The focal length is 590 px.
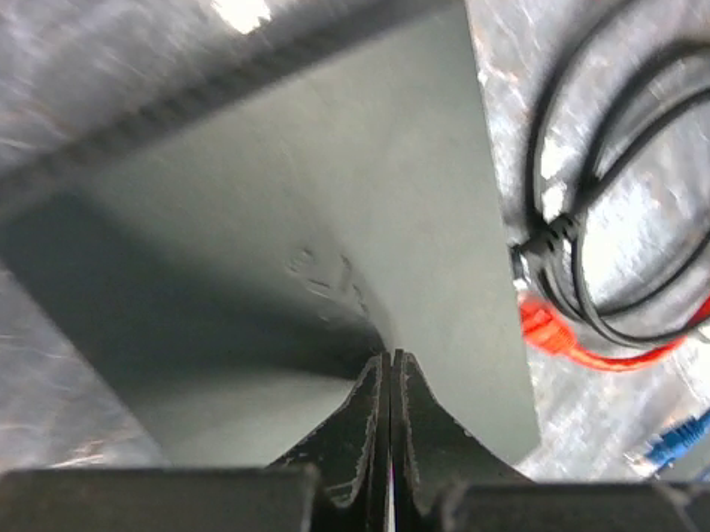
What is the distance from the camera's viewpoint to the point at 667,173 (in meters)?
0.223

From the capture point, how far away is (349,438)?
9.0 cm

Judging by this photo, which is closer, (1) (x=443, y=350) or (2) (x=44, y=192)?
(2) (x=44, y=192)

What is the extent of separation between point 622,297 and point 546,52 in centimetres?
12.2

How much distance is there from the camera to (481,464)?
0.080 metres

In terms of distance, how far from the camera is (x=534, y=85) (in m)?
0.172

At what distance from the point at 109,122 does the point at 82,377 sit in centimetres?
6.0

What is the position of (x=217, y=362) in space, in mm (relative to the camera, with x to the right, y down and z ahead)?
(-29, 21, 126)

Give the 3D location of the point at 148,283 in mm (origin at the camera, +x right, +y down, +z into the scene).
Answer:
(-38, 3, 112)

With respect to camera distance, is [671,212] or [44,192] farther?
[671,212]

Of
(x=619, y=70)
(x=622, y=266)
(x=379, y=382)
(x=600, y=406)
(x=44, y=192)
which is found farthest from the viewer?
(x=600, y=406)

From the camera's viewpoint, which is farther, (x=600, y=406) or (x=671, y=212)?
(x=600, y=406)

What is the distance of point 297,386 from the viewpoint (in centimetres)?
14.0

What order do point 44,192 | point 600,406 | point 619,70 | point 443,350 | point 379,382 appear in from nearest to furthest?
1. point 44,192
2. point 379,382
3. point 443,350
4. point 619,70
5. point 600,406

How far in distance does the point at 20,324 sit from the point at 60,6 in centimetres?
6.5

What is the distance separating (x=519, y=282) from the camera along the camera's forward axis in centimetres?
20.3

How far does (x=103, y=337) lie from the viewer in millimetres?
112

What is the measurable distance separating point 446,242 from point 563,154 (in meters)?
0.071

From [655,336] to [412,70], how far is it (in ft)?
0.704

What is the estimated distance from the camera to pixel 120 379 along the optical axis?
0.383 feet

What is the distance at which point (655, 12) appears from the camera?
0.604 ft

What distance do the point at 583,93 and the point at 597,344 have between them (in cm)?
11.7

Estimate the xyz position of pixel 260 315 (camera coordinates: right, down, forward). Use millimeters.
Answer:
(-20, 11, 126)
